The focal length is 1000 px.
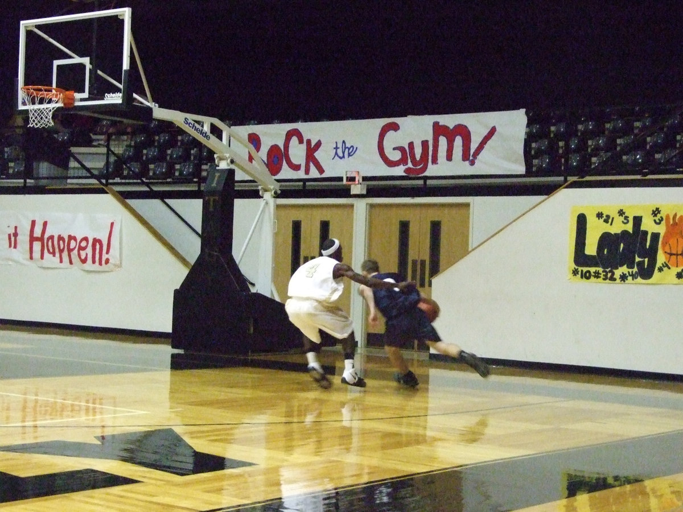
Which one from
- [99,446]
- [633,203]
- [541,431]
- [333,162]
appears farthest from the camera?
[333,162]

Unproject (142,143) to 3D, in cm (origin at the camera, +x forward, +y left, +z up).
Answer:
(2241, 446, 253)

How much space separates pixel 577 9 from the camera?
18609 millimetres

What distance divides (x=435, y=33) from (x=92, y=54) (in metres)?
7.87

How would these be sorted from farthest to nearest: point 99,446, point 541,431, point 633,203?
point 633,203
point 541,431
point 99,446

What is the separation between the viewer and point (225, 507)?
18.5ft

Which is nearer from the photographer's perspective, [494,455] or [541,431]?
[494,455]

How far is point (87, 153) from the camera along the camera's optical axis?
2278 centimetres

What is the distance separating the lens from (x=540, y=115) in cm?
1766

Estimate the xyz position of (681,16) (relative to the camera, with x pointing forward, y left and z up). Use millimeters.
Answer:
(17641, -5974, 4221)

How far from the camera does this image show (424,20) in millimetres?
20125

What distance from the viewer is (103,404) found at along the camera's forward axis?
980cm

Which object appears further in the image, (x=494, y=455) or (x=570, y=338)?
(x=570, y=338)

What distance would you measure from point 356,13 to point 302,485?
1586cm

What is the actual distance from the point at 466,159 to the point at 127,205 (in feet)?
22.7

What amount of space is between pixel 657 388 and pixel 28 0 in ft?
54.2

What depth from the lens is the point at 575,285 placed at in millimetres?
15398

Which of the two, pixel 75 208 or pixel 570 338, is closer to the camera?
pixel 570 338

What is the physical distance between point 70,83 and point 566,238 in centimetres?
798

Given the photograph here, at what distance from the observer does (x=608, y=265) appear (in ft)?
49.6

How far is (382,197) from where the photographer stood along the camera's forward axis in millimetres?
18359

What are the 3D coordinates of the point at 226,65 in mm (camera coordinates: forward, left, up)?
(23328, 2682, 4430)

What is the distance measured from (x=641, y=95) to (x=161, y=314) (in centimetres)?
985
